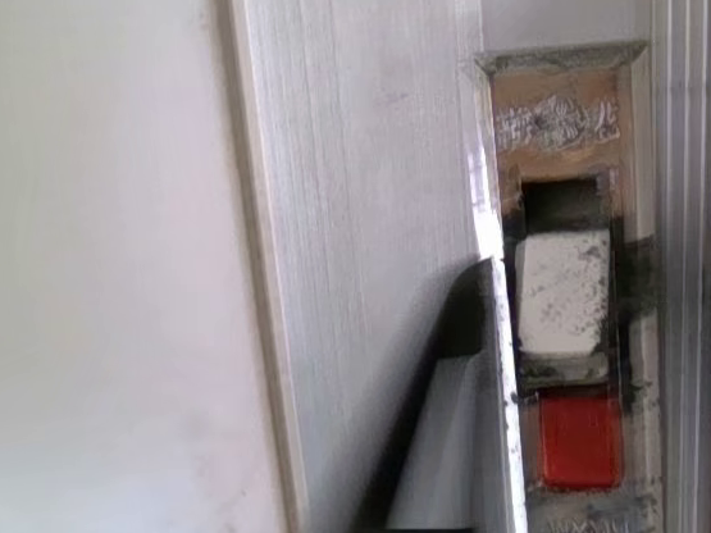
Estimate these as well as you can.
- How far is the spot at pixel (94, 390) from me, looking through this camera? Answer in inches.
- The depth is 17.8 in.
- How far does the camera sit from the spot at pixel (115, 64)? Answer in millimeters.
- Approximately 397 mm.
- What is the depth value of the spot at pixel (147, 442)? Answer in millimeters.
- About 450 mm from the camera.
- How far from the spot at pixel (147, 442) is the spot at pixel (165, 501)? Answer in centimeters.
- Estimated: 3.4 cm.
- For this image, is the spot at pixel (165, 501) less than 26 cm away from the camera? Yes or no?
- No
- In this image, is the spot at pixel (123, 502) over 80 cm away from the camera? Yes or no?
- No
